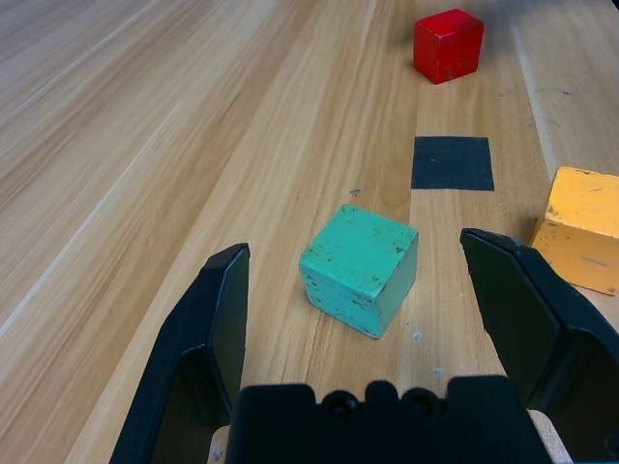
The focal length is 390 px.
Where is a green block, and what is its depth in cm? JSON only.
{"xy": [361, 269], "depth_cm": 17.1}
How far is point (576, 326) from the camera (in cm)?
7.3
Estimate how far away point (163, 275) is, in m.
0.234
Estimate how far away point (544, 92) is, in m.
0.292
